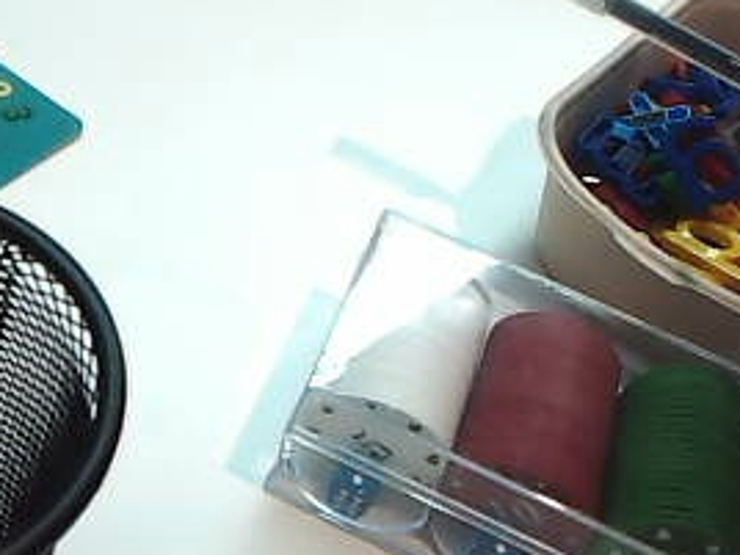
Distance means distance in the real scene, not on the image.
Report the point-to-point distance between the spot at pixel (545, 393) and the spot at pixel (459, 318). Answer: about 30 mm
Depth of the spot at pixel (459, 318) from the viewer? Answer: about 347 mm
Quick sanity check: the spot at pixel (335, 512) more than 200 mm out from the camera? True or false? Answer: true
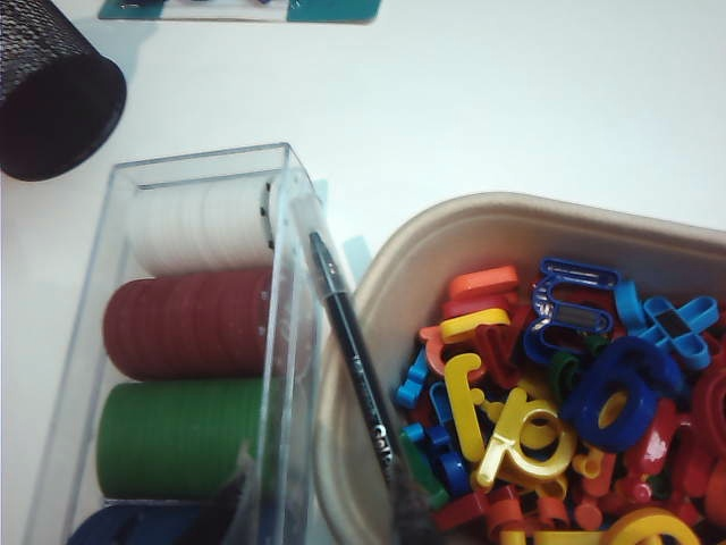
Report the point-to-point distance between the spot at pixel (250, 320) and the pen at pixel (353, 353). Answer: about 46 mm
Depth of the pen at pixel (353, 353) from the viewer? Answer: about 139 mm
Quick sanity check: the spot at pixel (273, 135) more than 100 mm out from the camera? True or false? Answer: true
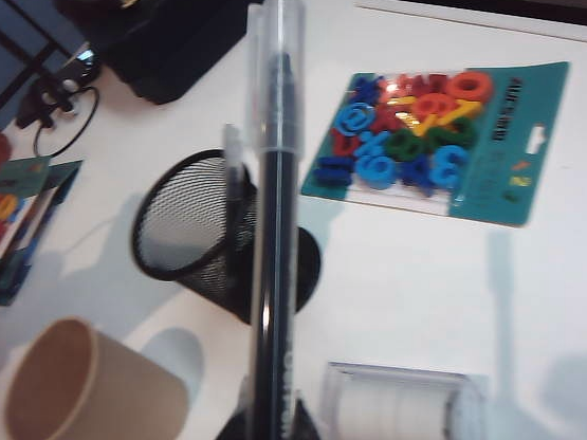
Report the point-to-point distance between the spot at pixel (505, 59) and the spot at pixel (142, 416). Answer: about 354 mm
Depth of the spot at pixel (19, 3) from the viewer? Answer: about 2331 mm
Quick sanity check: the spot at pixel (187, 360) more than 200 mm out from the camera? True or false? Answer: true
